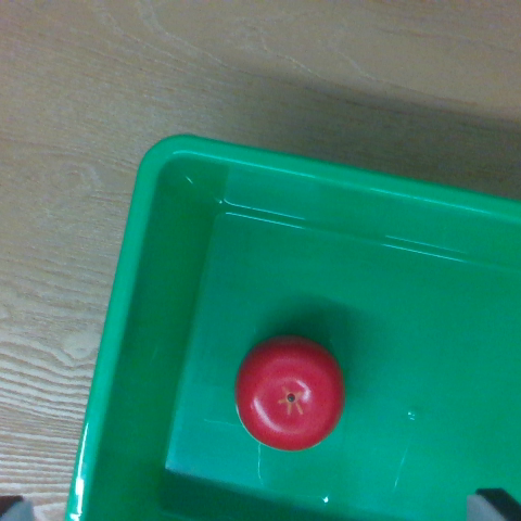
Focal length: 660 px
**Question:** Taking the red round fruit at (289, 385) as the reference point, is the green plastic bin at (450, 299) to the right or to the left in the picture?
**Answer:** right

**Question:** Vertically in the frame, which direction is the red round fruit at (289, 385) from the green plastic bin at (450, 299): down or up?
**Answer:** down

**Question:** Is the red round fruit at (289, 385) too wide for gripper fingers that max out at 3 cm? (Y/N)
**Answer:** Y.

